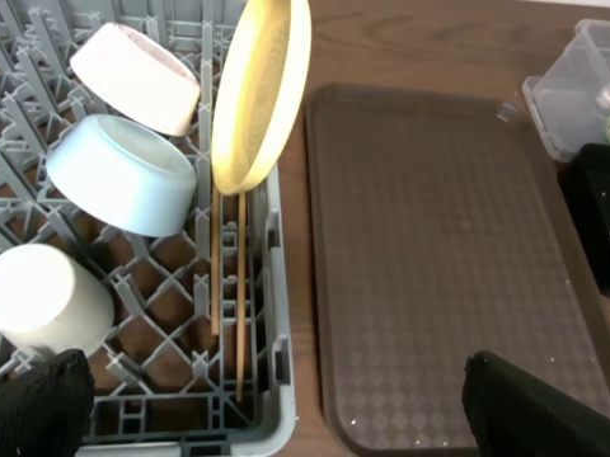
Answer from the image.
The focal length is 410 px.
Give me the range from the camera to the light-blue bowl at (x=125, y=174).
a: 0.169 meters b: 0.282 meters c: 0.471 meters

b

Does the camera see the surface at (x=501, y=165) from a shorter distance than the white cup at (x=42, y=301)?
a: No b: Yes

a

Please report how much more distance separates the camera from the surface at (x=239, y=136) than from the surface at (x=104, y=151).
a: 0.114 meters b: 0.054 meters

a

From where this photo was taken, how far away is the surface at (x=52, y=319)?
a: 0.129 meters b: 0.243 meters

b

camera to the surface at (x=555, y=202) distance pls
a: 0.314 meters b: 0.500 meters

b

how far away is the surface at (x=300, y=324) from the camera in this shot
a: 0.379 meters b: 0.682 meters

a

